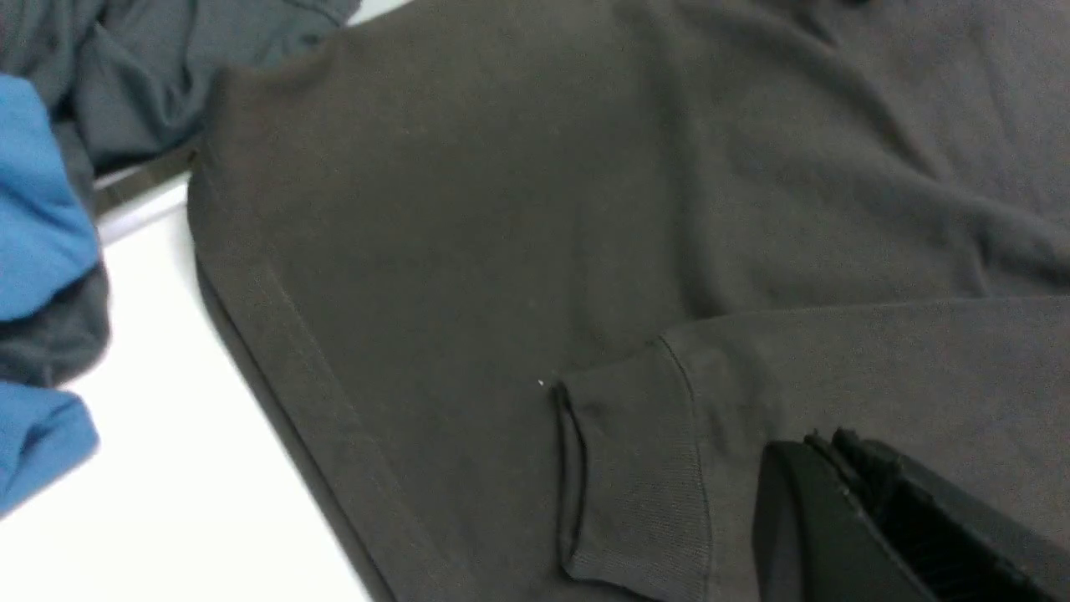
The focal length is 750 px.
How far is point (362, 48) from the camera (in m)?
0.330
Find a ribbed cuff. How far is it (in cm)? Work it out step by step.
Position in the image: (633, 529)
Endpoints: (563, 472), (700, 471)
Size in pixels = sqrt((700 - 563)**2 + (472 - 471)**2) = 137 px
Physical size ~ 5.5 cm
Distance = focal length * physical size / size in pixels = 750 * 5.5 / 137 = 30.1 cm
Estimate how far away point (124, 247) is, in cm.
29.1
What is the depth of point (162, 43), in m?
0.304
